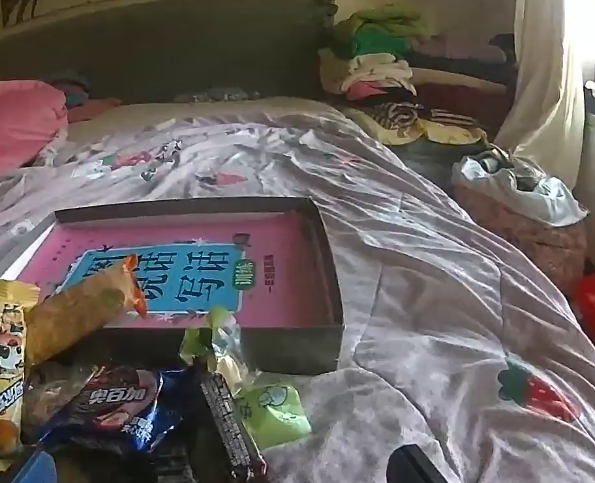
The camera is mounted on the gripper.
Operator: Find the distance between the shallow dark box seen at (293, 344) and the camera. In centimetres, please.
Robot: 24.0 centimetres
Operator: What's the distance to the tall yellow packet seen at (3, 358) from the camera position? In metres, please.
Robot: 0.165 metres
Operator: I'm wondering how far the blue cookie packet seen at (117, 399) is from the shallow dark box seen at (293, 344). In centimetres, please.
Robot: 11.1 centimetres
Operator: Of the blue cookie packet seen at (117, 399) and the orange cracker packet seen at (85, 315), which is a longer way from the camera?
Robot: The orange cracker packet
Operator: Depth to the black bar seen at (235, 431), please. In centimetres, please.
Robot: 17.5 centimetres
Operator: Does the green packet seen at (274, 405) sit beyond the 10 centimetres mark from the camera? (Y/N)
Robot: Y
